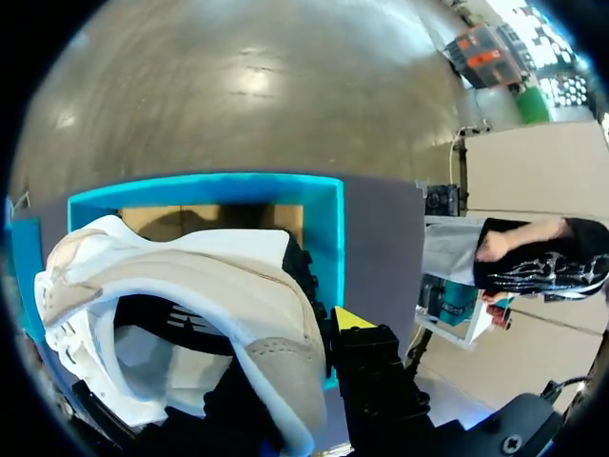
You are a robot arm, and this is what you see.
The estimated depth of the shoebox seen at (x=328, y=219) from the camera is 24.3 centimetres.
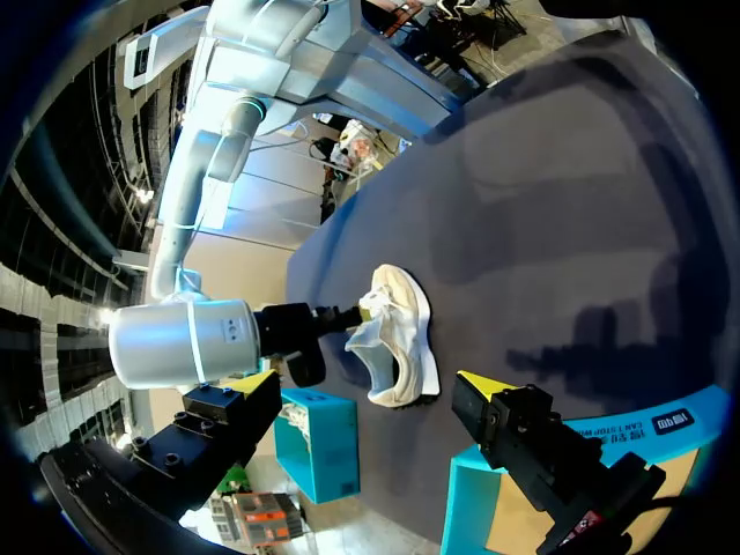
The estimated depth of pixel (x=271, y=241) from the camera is 233.5 centimetres.
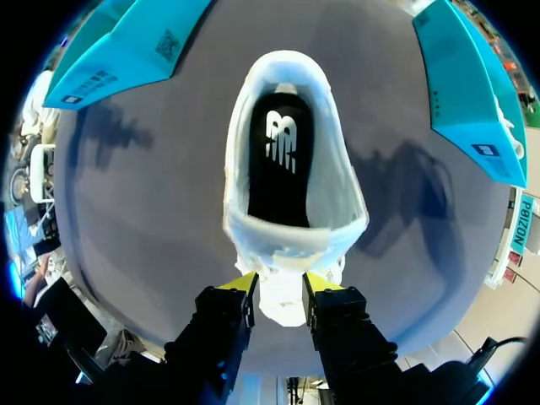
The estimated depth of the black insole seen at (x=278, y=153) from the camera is 16.4 centimetres.
